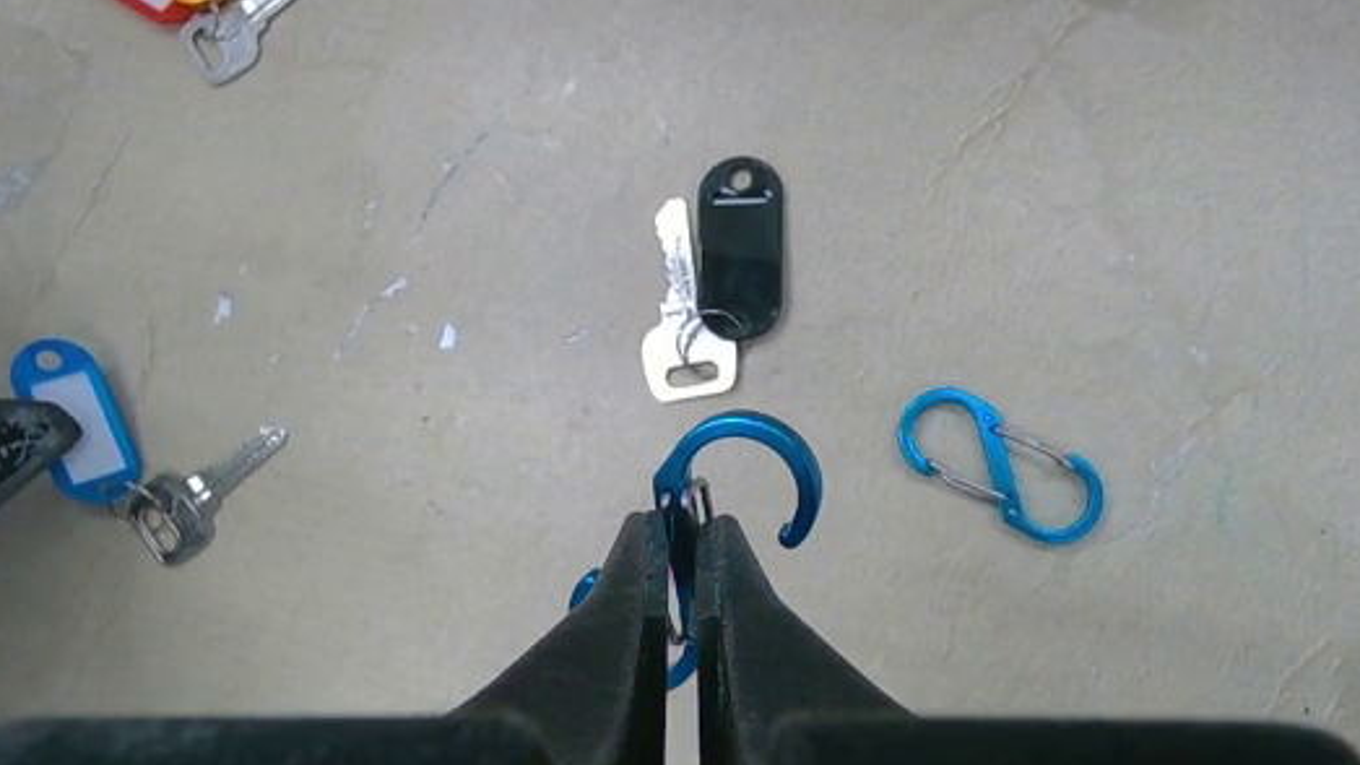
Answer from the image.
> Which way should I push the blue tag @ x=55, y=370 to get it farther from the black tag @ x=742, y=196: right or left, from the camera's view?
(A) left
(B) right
(A)
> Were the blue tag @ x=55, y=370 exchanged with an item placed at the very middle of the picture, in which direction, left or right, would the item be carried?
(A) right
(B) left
(B)
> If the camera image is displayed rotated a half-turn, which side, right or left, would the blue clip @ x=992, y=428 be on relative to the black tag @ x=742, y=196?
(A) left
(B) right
(A)
